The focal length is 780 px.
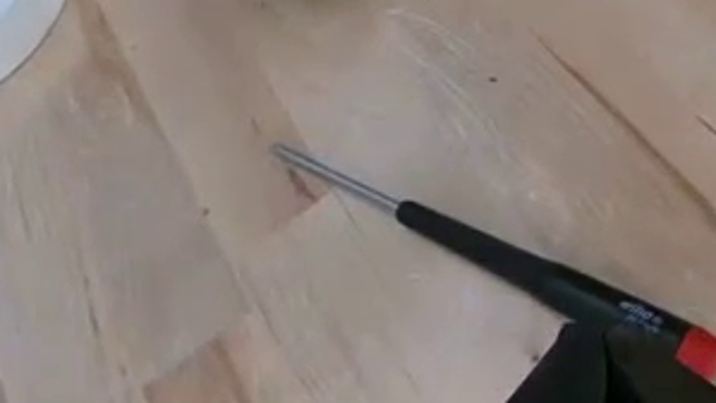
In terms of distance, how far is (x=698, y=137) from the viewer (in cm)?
22.8

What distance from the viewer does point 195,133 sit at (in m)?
0.313

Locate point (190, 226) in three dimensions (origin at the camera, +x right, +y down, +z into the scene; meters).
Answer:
(-0.057, 0.009, 0.293)

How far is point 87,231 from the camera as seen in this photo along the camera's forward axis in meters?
0.311

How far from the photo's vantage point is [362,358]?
24.3cm

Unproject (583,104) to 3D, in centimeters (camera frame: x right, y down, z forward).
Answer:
(7.5, -3.3, 25.1)

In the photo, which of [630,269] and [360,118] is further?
[360,118]

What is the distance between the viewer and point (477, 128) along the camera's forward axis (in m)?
0.263

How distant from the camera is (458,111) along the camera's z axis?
0.269 meters

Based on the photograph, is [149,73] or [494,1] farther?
[149,73]

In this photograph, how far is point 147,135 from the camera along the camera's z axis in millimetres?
322

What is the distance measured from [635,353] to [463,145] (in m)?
0.179

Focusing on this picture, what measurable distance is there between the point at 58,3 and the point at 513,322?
10.15 inches

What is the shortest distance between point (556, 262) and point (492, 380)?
40 mm

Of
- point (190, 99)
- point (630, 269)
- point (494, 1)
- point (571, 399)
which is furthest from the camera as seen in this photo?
point (190, 99)

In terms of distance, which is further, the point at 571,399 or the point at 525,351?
the point at 525,351

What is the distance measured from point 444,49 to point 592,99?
0.061 metres

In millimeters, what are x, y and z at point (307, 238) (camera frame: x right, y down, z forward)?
(-15, 13, 271)

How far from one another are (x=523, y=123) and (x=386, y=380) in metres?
0.094

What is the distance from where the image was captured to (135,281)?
0.292 m

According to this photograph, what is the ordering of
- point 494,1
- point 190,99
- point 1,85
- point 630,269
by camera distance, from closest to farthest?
point 630,269 → point 494,1 → point 190,99 → point 1,85

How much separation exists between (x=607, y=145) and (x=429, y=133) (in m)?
0.062

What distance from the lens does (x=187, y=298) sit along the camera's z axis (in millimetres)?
280
